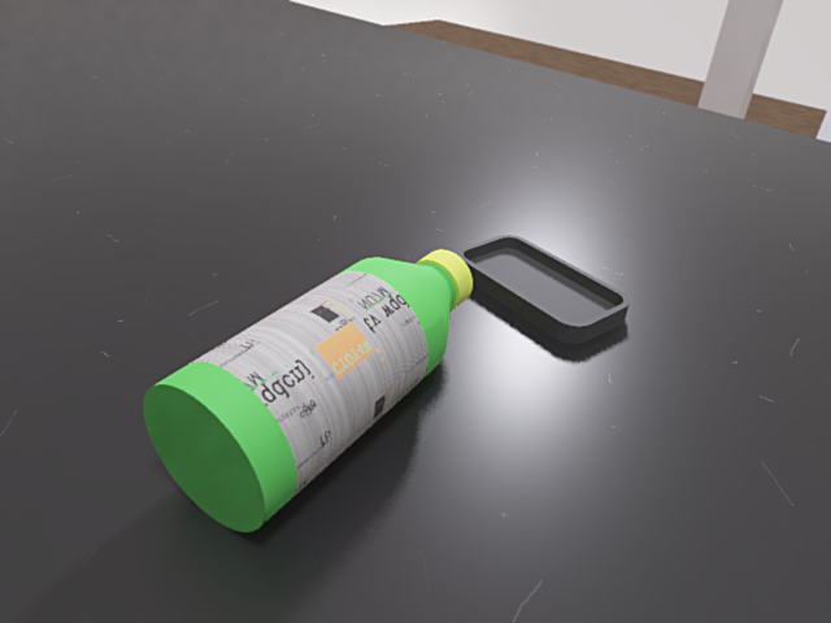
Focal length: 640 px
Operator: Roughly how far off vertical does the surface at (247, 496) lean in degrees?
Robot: 0
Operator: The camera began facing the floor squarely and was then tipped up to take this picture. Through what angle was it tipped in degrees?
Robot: 56
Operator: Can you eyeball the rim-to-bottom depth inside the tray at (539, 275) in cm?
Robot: 0.8
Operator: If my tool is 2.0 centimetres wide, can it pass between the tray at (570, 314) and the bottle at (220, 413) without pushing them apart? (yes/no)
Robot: yes
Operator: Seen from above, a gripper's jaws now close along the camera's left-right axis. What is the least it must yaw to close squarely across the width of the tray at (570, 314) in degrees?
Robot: 39
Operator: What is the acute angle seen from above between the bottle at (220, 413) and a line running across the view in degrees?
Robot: 56
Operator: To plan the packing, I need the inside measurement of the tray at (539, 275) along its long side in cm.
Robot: 9.4
